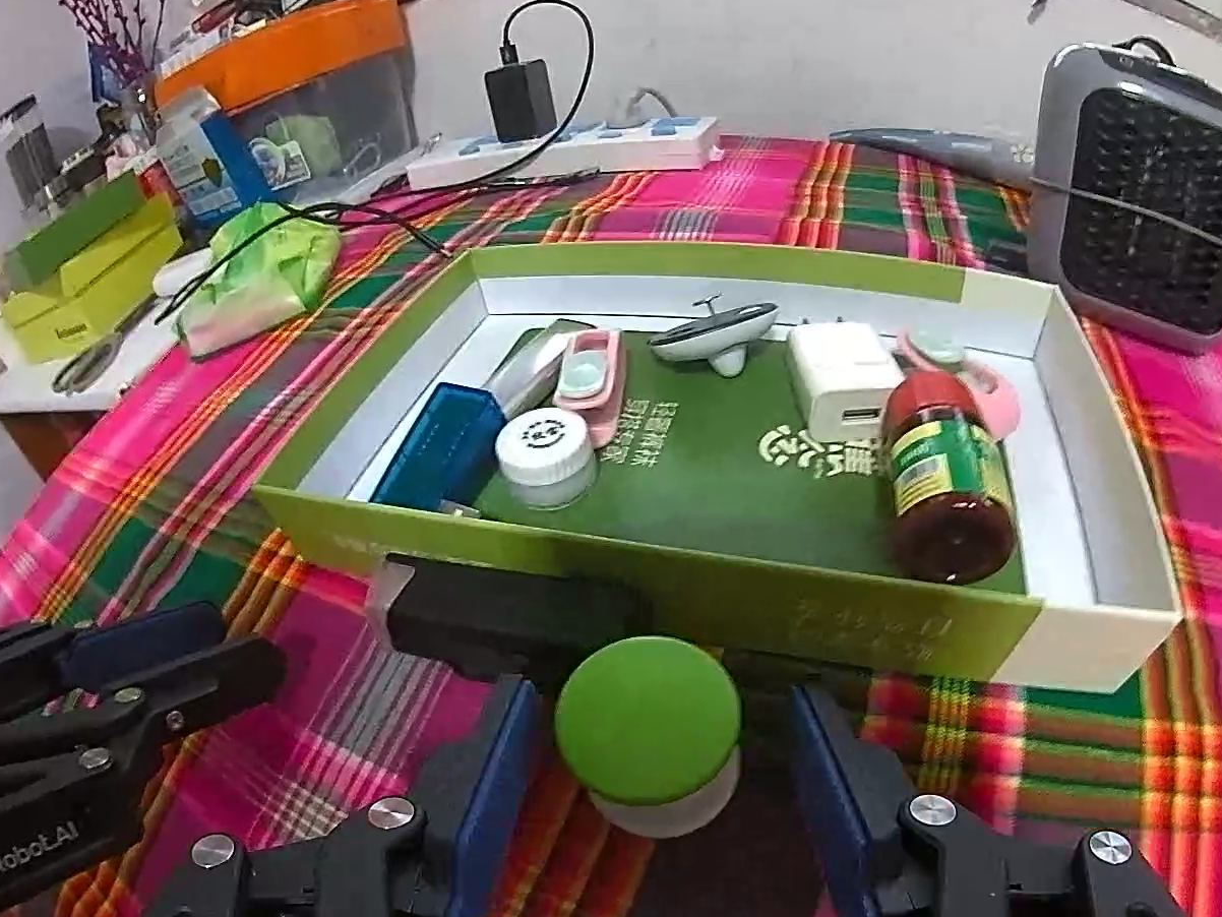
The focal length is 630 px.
[request] Which side of the photo, bottom or top, should a crop start from so that the white charger disappears before the power strip?
[A] bottom [B] top
[reply] A
[request] Suppose a radar at the camera lens pinged once. Would the echo off the power strip arrive before the echo off the white jar?
[A] yes [B] no
[reply] B
[request] If the arm swaps the places of the power strip and the white charger, which way does the power strip travel in the image, left or right?
[A] left [B] right
[reply] B
[request] Cutting the print down the middle and keeping only the right piece, would you still have most of the green box at column 863, row 630?
[A] no [B] yes
[reply] B
[request] Suppose someone exchanges the positions of the power strip and the white charger; where would the power strip sit relative to the white charger in the photo, right or left?
[A] right [B] left
[reply] A
